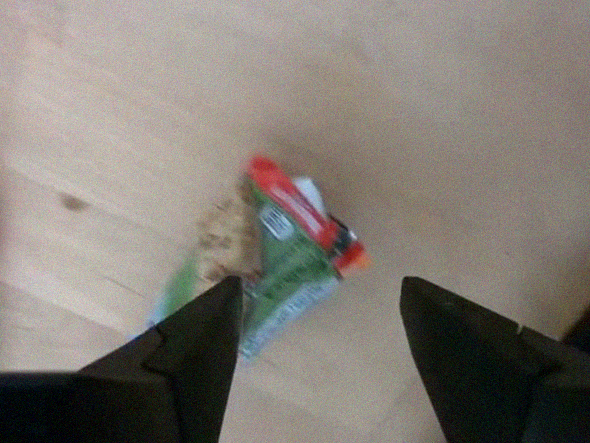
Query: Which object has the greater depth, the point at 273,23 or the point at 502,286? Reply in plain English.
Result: The point at 502,286 sits farther back.
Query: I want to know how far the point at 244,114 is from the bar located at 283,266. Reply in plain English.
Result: Roughly 0.050 meters.
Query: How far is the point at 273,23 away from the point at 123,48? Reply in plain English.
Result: The distance is about 0.048 meters.
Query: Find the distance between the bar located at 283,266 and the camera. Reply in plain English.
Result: 0.128 meters from the camera.
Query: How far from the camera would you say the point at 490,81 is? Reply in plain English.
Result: Approximately 0.120 meters.
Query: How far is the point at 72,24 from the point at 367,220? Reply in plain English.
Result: My estimate is 0.113 meters.
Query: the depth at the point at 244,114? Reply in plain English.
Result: 0.128 meters.
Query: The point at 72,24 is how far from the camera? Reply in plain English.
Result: I'd estimate 0.122 meters.
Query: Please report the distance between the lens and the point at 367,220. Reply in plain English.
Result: Roughly 0.138 meters.
